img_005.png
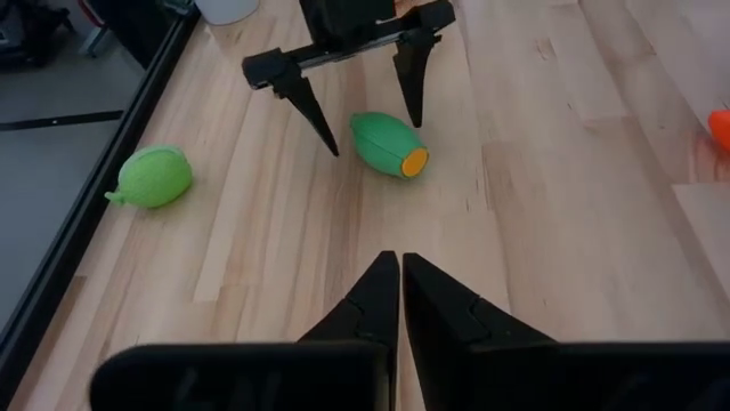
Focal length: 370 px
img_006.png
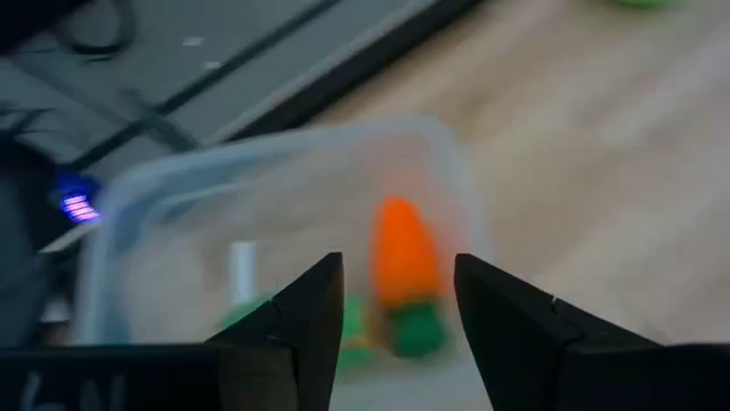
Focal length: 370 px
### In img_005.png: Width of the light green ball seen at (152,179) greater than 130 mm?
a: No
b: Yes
a

